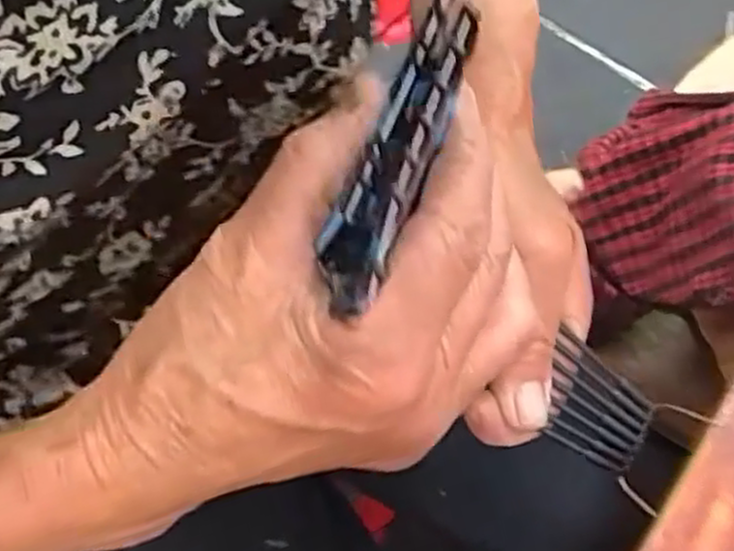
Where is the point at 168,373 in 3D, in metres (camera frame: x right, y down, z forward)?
(-0.047, 0.025, 0.214)

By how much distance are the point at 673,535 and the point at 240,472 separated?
146mm

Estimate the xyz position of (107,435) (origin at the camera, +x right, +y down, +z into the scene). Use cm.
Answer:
(-6.3, 4.1, 22.0)

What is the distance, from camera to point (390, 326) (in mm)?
199

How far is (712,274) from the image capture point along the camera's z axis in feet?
1.959

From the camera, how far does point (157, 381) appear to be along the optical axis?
21.4cm

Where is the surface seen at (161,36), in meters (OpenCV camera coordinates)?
(-0.047, -0.059, 0.202)

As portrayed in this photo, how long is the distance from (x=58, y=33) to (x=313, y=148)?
61 mm

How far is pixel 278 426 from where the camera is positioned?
208 mm

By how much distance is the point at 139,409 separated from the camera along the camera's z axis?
0.708 feet

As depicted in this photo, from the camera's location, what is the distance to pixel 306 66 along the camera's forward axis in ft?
0.845

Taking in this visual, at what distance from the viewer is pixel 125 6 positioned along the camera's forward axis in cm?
19.4

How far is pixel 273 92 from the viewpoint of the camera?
0.255 metres

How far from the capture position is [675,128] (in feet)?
2.158
